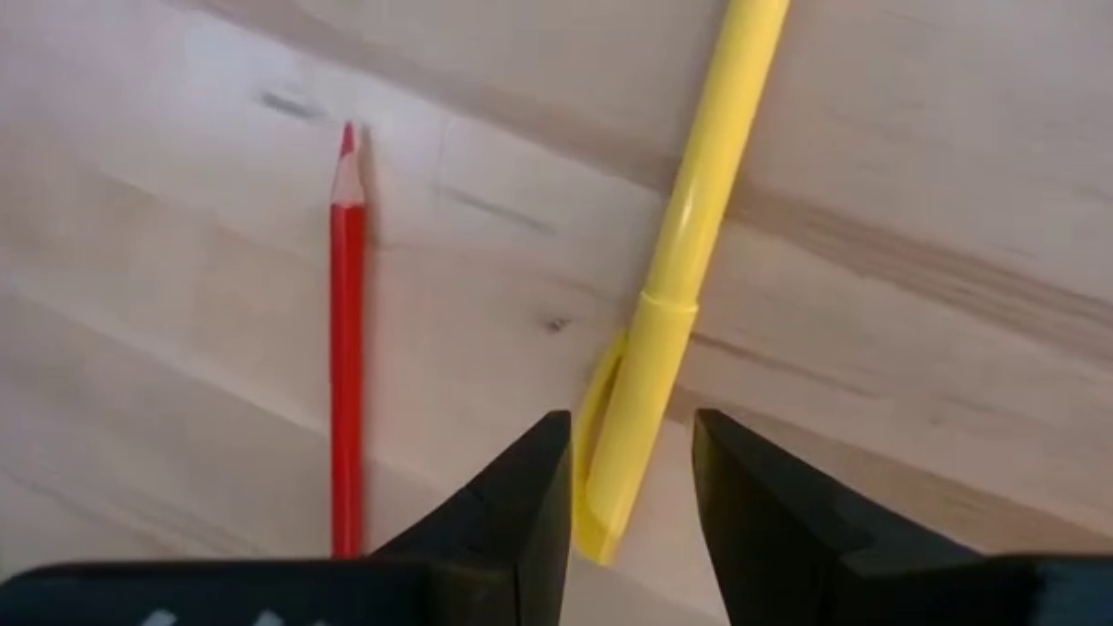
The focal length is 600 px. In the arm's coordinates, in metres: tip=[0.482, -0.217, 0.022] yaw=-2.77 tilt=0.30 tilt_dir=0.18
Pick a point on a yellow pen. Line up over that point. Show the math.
Yellow pen: pixel (667, 315)
Spot straight below the gripper: (653, 401)
Gap right in the picture ≈ 0.002 m
Gap up in the picture ≈ 0.019 m
Picture right, in the arm's axes = (cos(yaw), sin(yaw)) = (cos(-2.77), sin(-2.77)) = (-0.932, -0.363)
Picture up, in the arm's axes = (-sin(yaw), cos(yaw)) = (0.363, -0.932)
Move = gap right × picture right + gap up × picture up = 0.002 × (-0.932, -0.363) + 0.019 × (0.363, -0.932) = (0.005, -0.018) m
Target = tip + move = (0.482, -0.217) + (0.005, -0.018) = (0.487, -0.235) m
Length of the move = √(0.005² + (-0.018)²) = 0.019 m
Lined up to begin with (within 0.02 m)? 0.019 < 0.02, so yes
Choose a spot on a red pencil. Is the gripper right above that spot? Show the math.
Red pencil: pixel (347, 350)
Spot straight below the gripper: (653, 401)
Gap right in the picture ≈ -0.071 m
Gap up in the picture ≈ 0.005 m
Picture right, in the arm's axes = (cos(yaw), sin(yaw)) = (cos(-2.77), sin(-2.77)) = (-0.932, -0.363)
Picture up, in the arm's axes = (-sin(yaw), cos(yaw)) = (0.363, -0.932)
Move = gap right × picture right + gap up × picture up = -0.071 × (-0.932, -0.363) + 0.005 × (0.363, -0.932) = (0.068, 0.021) m
Target = tip + move = (0.482, -0.217) + (0.068, 0.021) = (0.550, -0.196) m
Length of the move = √(0.068² + 0.021²) = 0.071 m
Lined up (within 0.02 m)? 0.071 ≥ 0.02, so no
